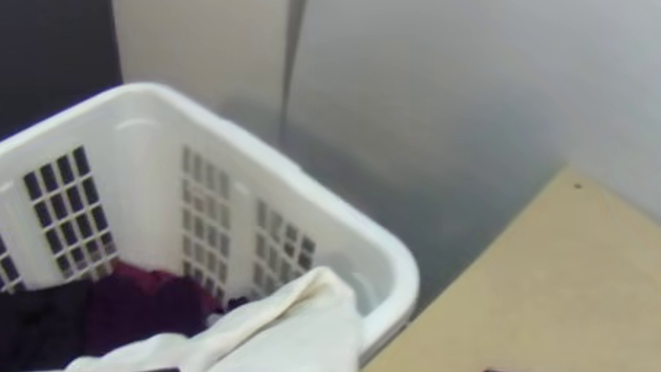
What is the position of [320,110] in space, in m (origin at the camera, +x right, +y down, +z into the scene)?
(-0.014, -0.105, 0.691)

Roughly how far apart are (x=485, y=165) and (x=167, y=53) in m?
0.642

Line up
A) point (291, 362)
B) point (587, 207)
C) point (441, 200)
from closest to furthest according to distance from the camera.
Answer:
point (291, 362) < point (587, 207) < point (441, 200)

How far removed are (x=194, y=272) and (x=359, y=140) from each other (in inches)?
10.70

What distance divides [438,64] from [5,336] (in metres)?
0.532

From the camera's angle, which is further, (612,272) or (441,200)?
(441,200)

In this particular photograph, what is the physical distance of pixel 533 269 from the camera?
1.194 ft

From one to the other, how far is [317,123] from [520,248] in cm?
39.3

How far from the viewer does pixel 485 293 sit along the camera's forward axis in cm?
34.1

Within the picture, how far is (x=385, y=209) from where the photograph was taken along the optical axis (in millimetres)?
685

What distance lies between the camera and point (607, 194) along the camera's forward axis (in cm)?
45.3

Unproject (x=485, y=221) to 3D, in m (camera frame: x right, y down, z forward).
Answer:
(0.184, 0.039, 0.581)

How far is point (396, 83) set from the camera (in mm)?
587

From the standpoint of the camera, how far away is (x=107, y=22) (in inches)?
38.91

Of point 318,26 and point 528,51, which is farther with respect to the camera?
point 318,26

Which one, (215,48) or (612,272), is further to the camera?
(215,48)

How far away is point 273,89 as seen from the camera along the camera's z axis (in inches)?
29.51

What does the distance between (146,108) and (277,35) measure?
0.243 meters

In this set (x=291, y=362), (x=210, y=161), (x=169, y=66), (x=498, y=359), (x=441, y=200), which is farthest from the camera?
(x=169, y=66)

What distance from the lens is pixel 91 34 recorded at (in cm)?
97.1

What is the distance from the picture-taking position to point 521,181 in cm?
52.7

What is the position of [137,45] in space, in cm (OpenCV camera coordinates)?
(-39.5, -30.1, 96.9)

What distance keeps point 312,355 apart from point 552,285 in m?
0.201
